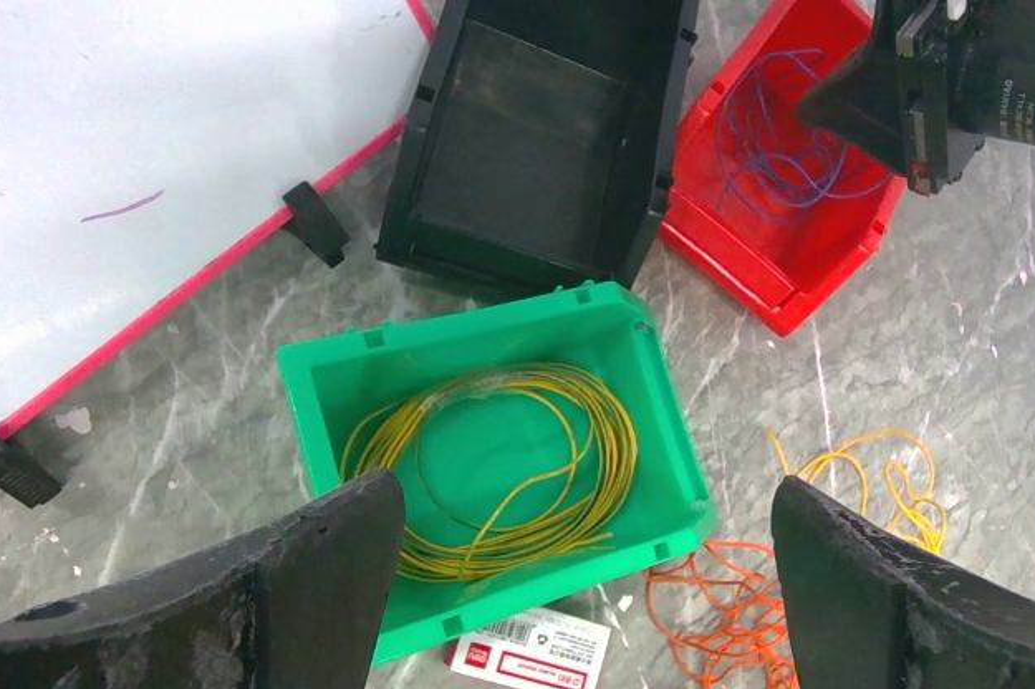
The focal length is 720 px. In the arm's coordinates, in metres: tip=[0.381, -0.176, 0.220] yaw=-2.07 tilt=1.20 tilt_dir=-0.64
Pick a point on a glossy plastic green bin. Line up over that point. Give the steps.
Glossy plastic green bin: pixel (491, 439)
Where the gripper would land: (446, 553)
Error right in the picture ≈ 0.018 m
Error up in the picture ≈ 0.057 m
Picture right, in the arm's axes = (cos(yaw), sin(yaw)) = (cos(-2.07), sin(-2.07)) = (-0.479, -0.878)
Picture up, in the arm's axes = (-sin(yaw), cos(yaw)) = (0.878, -0.479)
Move = error right × picture right + error up × picture up = 0.018 × (-0.479, -0.878) + 0.057 × (0.878, -0.479) = (0.041, -0.043) m
New position = tip + move = (0.381, -0.176) + (0.041, -0.043) = (0.422, -0.219) m
Length of the move = √(0.041² + (-0.043)²) = 0.059 m
Lined up to begin with (within 0.02 m)? 0.059 ≥ 0.02, so no
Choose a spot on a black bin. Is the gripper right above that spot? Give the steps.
Black bin: pixel (535, 161)
Where the gripper would land: (446, 553)
Error right in the picture ≈ 0.033 m
Error up in the picture ≈ 0.220 m
Picture right, in the arm's axes = (cos(yaw), sin(yaw)) = (cos(-2.07), sin(-2.07)) = (-0.479, -0.878)
Picture up, in the arm's axes = (-sin(yaw), cos(yaw)) = (0.878, -0.479)
Move = error right × picture right + error up × picture up = 0.033 × (-0.479, -0.878) + 0.220 × (0.878, -0.479) = (0.177, -0.134) m
New position = tip + move = (0.381, -0.176) + (0.177, -0.134) = (0.558, -0.310) m
Length of the move = √(0.177² + (-0.134)²) = 0.222 m
Lined up (within 0.02 m)? 0.222 ≥ 0.02, so no
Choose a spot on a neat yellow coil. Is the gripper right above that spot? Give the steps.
Neat yellow coil: pixel (560, 530)
Where the gripper would land: (446, 553)
Error right in the picture ≈ 0.055 m
Error up in the picture ≈ 0.013 m
Picture right, in the arm's axes = (cos(yaw), sin(yaw)) = (cos(-2.07), sin(-2.07)) = (-0.479, -0.878)
Picture up, in the arm's axes = (-sin(yaw), cos(yaw)) = (0.878, -0.479)
Move = error right × picture right + error up × picture up = 0.055 × (-0.479, -0.878) + 0.013 × (0.878, -0.479) = (-0.015, -0.055) m
New position = tip + move = (0.381, -0.176) + (-0.015, -0.055) = (0.366, -0.231) m
Length of the move = √((-0.015)² + (-0.055)²) = 0.057 m
Lined up (within 0.02 m)? 0.057 ≥ 0.02, so no
